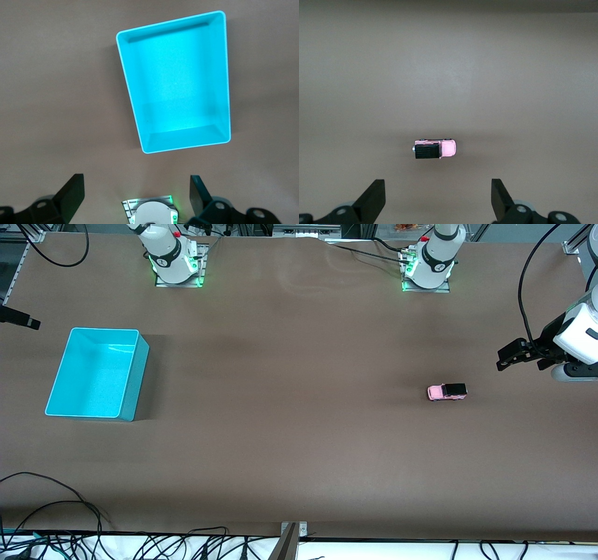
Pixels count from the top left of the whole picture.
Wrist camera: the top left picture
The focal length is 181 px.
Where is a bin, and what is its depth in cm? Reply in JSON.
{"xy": [175, 84], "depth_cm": 53.4}
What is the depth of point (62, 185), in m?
0.689
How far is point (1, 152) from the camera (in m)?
0.647
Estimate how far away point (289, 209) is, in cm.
67.8
